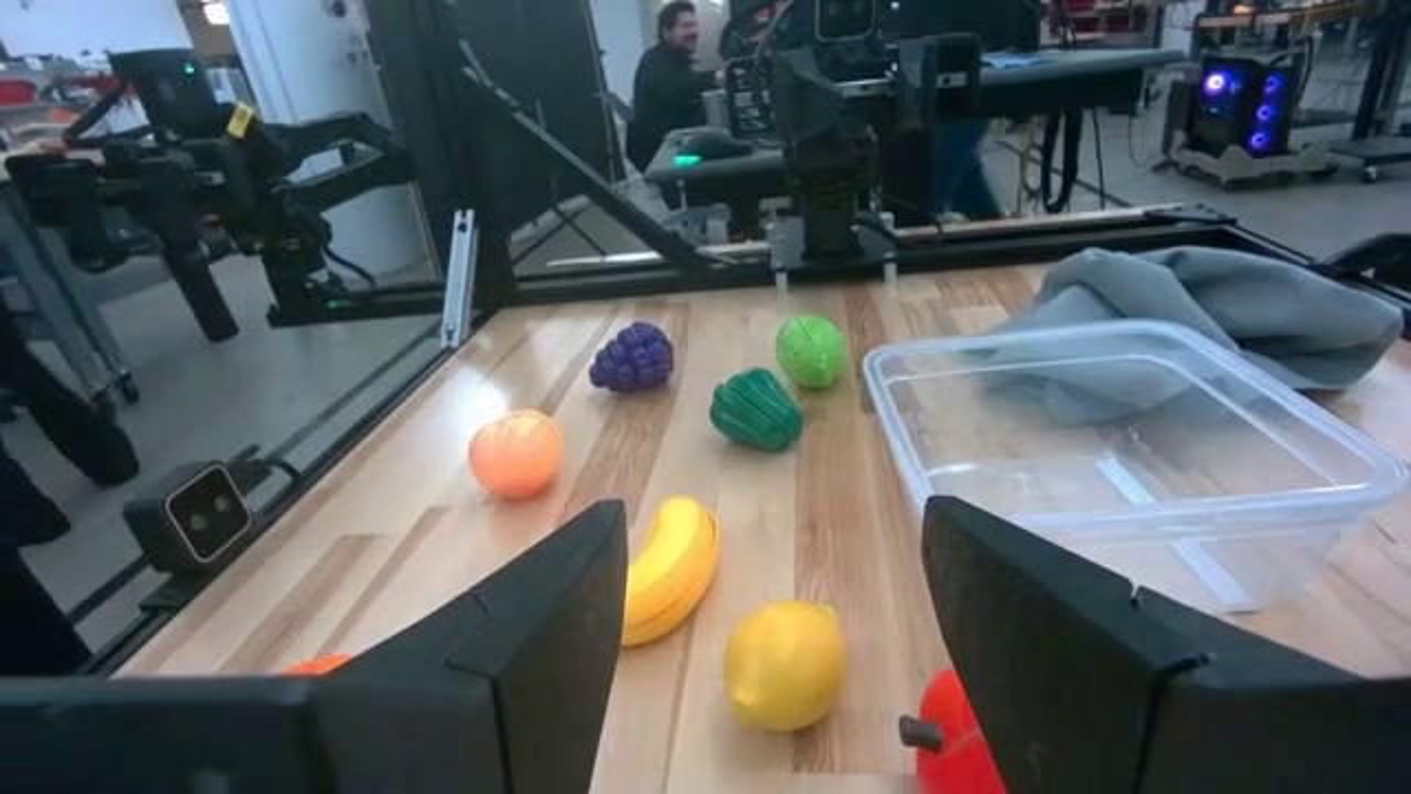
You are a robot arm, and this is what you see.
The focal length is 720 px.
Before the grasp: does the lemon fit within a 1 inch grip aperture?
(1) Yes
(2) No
2
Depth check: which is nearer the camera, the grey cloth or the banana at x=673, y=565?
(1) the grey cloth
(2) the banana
2
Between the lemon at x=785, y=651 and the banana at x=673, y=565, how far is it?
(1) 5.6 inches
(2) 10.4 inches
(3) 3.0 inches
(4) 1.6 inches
3
